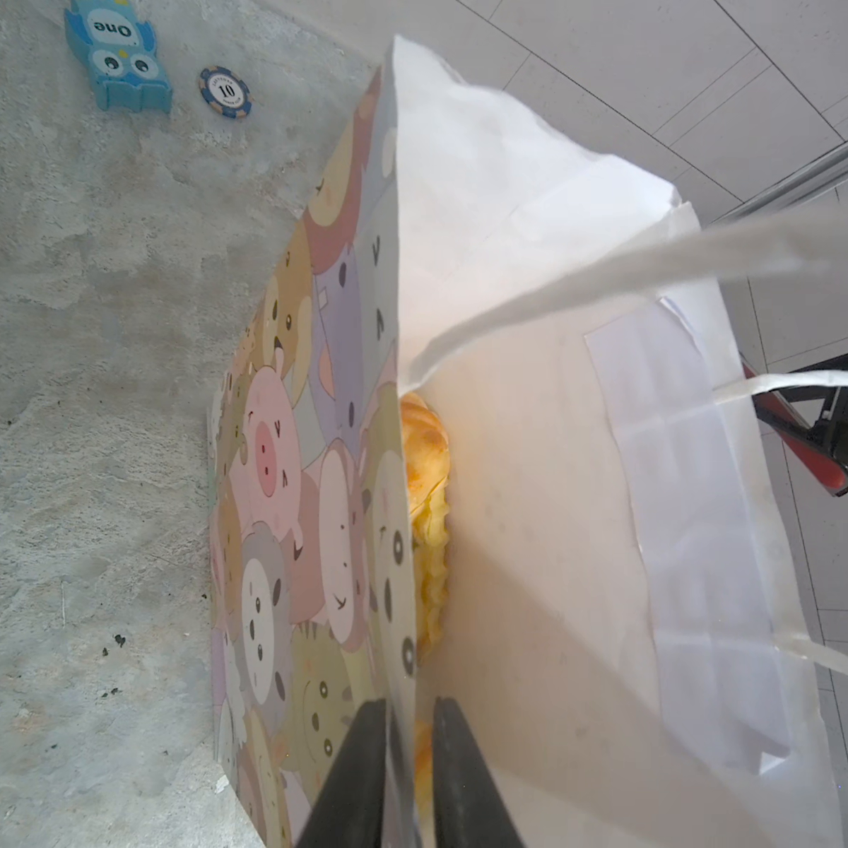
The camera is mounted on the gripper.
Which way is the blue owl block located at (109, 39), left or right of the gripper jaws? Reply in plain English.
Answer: The answer is left.
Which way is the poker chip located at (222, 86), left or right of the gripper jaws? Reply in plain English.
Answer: The answer is left.
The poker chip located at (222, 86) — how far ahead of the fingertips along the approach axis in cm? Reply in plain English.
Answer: Roughly 39 centimetres ahead of the tips.
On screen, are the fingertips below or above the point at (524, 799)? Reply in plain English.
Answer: The fingertips appear above the point at (524, 799) in the picture.
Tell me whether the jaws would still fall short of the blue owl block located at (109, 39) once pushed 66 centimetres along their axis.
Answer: No.
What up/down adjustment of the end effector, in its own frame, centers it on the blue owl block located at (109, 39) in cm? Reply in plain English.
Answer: Moving 17 centimetres up aligns it.
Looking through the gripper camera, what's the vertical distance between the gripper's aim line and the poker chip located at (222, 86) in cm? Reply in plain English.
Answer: Just 15 centimetres up.
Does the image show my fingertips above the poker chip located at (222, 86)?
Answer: No.
